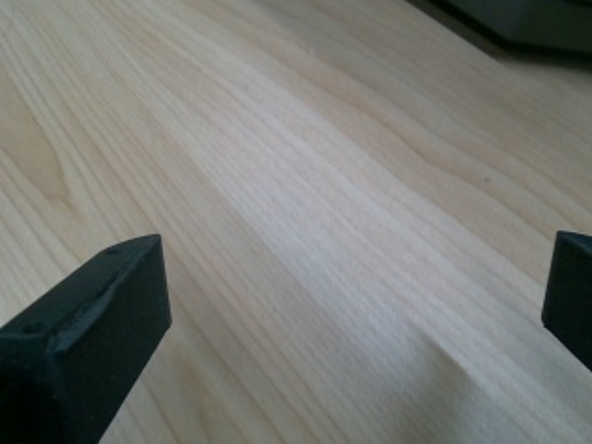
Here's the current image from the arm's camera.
the point at 508,259 behind the point at 446,355 (depth): 0.020 metres
distance the point at 508,259 to the point at 250,240: 0.087 metres
the point at 512,349 depth from viewpoint: 0.117 metres
the point at 512,227 camera depth: 0.143 metres
camera range to the point at 250,240: 0.132 metres
Euclidean distance the point at 512,227 to the point at 300,246: 0.078 metres
